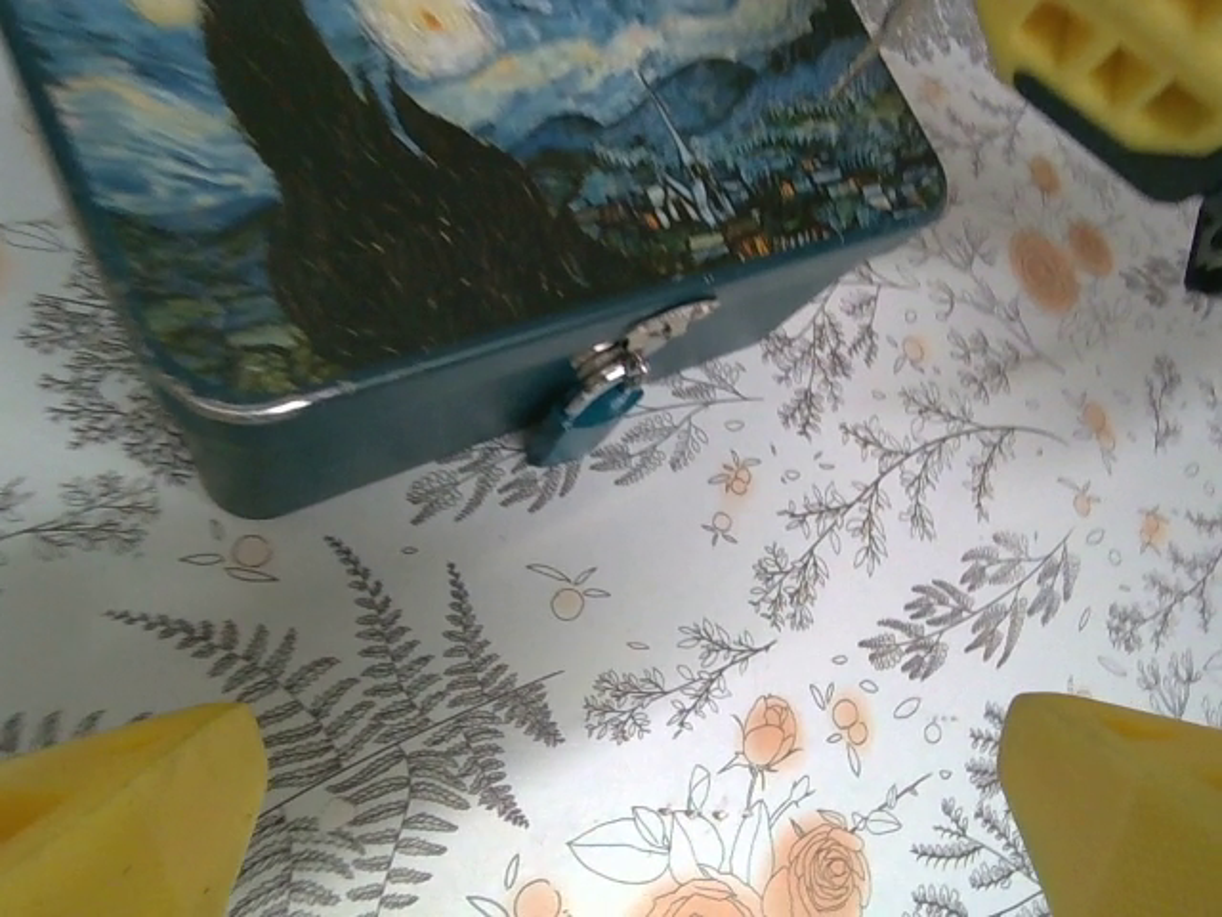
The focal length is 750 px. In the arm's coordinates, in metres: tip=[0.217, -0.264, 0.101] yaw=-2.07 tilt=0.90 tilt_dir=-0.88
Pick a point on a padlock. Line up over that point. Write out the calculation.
Padlock: at (602, 402)
Spot straight below the gripper: (471, 737)
Error right in the picture ≈ 0.019 m
Error up in the picture ≈ 0.072 m
Picture right, in the arm's axes = (cos(yaw), sin(yaw)) = (cos(-2.07), sin(-2.07)) = (-0.479, -0.878)
Picture up, in the arm's axes = (-sin(yaw), cos(yaw)) = (0.878, -0.479)
Move = error right × picture right + error up × picture up = 0.019 × (-0.479, -0.878) + 0.072 × (0.878, -0.479) = (0.054, -0.051) m
New position = tip + move = (0.217, -0.264) + (0.054, -0.051) = (0.271, -0.315) m
Length of the move = √(0.054² + (-0.051)²) = 0.074 m
Lined up before moving (within 0.02 m)? 0.074 ≥ 0.02, so no
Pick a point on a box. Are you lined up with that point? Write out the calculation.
Box: at (478, 211)
Spot straight below the gripper: (471, 737)
Error right in the picture ≈ -0.021 m
Error up in the picture ≈ 0.081 m
Picture right, in the arm's axes = (cos(yaw), sin(yaw)) = (cos(-2.07), sin(-2.07)) = (-0.479, -0.878)
Picture up, in the arm's axes = (-sin(yaw), cos(yaw)) = (0.878, -0.479)
Move = error right × picture right + error up × picture up = -0.021 × (-0.479, -0.878) + 0.081 × (0.878, -0.479) = (0.081, -0.020) m
New position = tip + move = (0.217, -0.264) + (0.081, -0.020) = (0.298, -0.284) m
Length of the move = √(0.081² + (-0.020)²) = 0.083 m
Lined up (within 0.02 m)? 0.083 ≥ 0.02, so no
